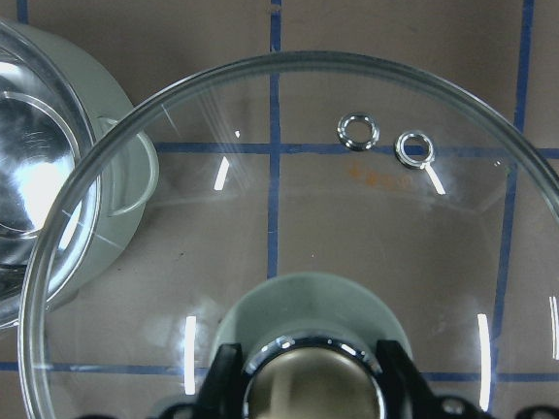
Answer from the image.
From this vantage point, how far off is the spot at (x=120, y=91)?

Looks like 16.3 in.

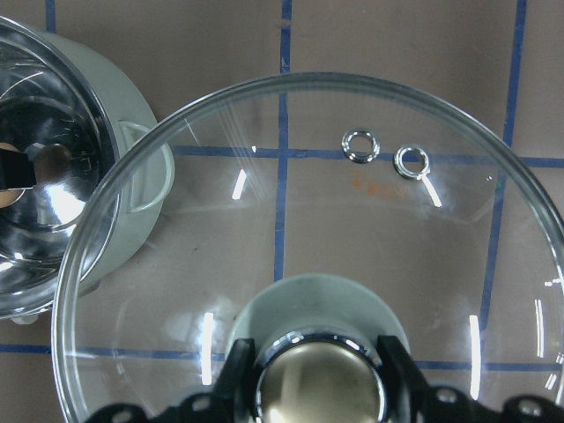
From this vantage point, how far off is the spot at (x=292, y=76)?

Looks like 7.7 in.

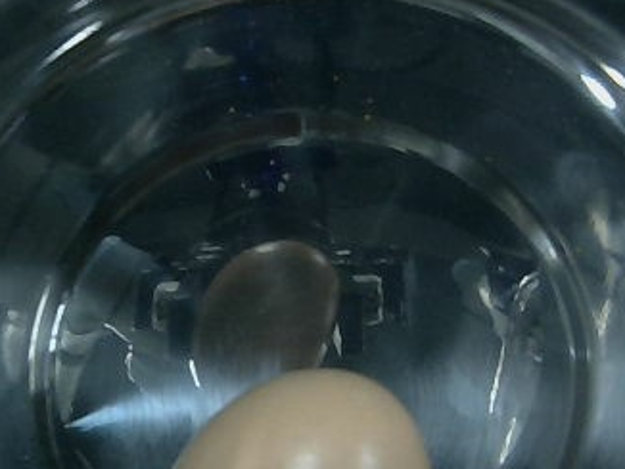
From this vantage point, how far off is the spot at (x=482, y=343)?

Looks like 8.2 in.

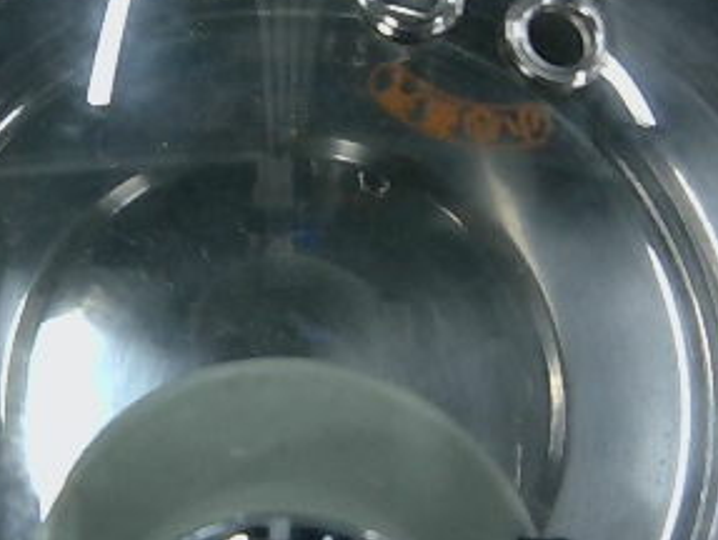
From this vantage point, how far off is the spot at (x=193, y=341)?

Looks like 11.2 in.

